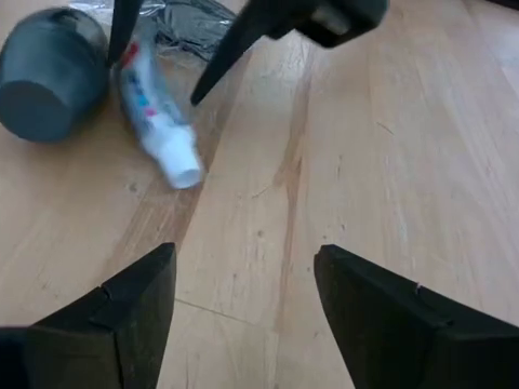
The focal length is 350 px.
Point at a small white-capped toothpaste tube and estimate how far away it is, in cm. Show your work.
Position in the image: (163, 130)
Endpoints: (132, 122), (175, 104)
Span in the image = √((175 − 132)² + (122 − 104)²) = 47 px
True span ≈ 2.3 cm
Distance from the camera = focal length × true span / span in the image = 350 × 2.3 / 47 = 17.1 cm
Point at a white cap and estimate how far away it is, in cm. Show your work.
Position in the image: (176, 156)
Endpoints: (170, 138), (188, 187)
Span in the image = √((188 − 170)² + (187 − 138)²) = 52 px
True span ≈ 2.4 cm
Distance from the camera = focal length × true span / span in the image = 350 × 2.4 / 52 = 16.2 cm
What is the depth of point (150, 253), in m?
0.098
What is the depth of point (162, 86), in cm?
18.2
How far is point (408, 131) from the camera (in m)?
0.239
